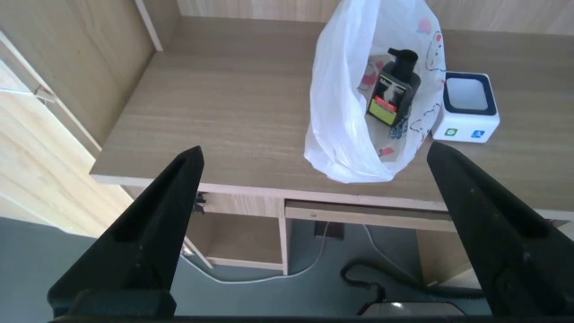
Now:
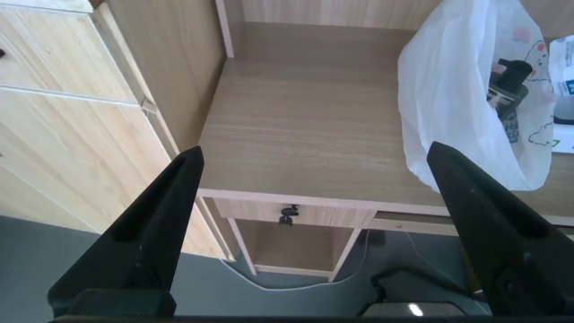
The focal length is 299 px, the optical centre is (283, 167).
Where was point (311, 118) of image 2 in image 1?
[225, 109]
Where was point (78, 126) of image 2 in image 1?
out of view
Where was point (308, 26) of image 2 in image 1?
[242, 21]
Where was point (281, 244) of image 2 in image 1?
[235, 237]
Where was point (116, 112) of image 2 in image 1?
[15, 101]
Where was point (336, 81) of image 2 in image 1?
[258, 73]
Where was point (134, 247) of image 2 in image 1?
on the gripper
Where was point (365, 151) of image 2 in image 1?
[271, 140]
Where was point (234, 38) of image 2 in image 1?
[163, 32]
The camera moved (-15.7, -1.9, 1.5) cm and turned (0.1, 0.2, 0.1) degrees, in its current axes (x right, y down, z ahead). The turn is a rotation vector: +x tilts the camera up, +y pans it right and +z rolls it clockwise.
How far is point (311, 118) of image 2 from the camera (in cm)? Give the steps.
Same point in image 1: (225, 109)
Lens distortion: small
Corrected for the turn = (225, 109) rotated by (-0.1, -0.2, -0.1) degrees = (224, 110)
Disparity in x = 224 − 311 = -87 px
Pixels from centre = 224 − 283 = -59 px
Depth = (focal length × move right − pixels from centre × move ahead) ÷ disparity = (299 × (-15.7) − (-59) × 1.5) ÷ (-87) = (-4694.3 − (-88.5)) ÷ (-87) = -4605.8 ÷ (-87) = 52.9 cm
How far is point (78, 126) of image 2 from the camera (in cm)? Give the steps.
Same point in image 1: out of view, so can't triangulate
Depth ≈ 46.9 cm
